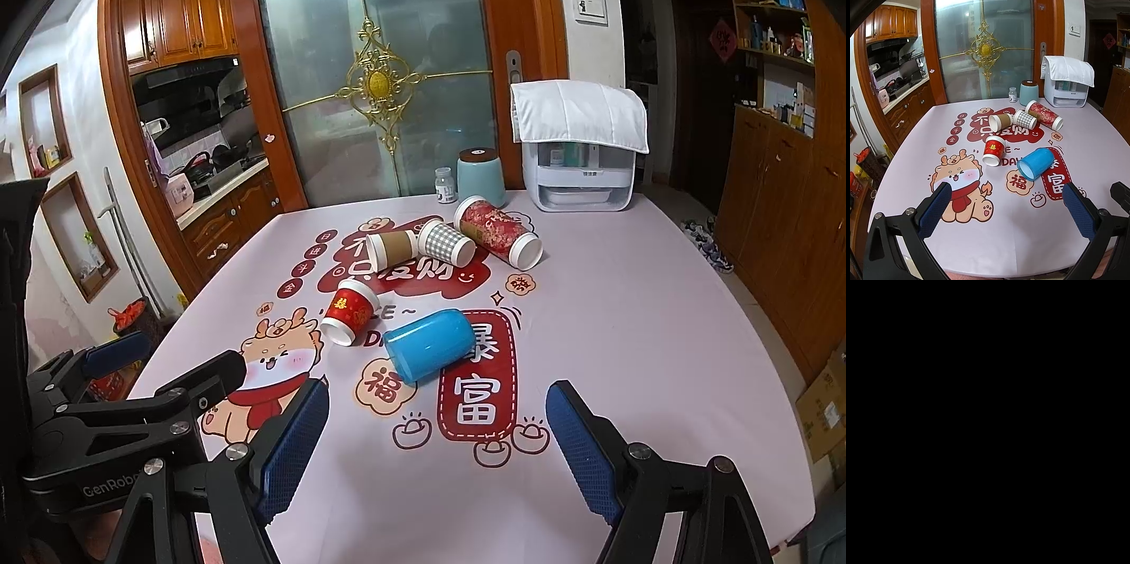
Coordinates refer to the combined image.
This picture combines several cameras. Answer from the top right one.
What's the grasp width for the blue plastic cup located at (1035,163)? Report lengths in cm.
6.9
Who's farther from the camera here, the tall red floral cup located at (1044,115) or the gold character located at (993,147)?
tall red floral cup
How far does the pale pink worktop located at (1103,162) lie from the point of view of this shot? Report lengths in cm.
41.7
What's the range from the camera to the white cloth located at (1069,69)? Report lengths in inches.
22.0
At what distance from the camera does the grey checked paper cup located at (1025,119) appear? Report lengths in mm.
542
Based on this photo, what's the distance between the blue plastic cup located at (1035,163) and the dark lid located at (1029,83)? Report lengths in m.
0.504
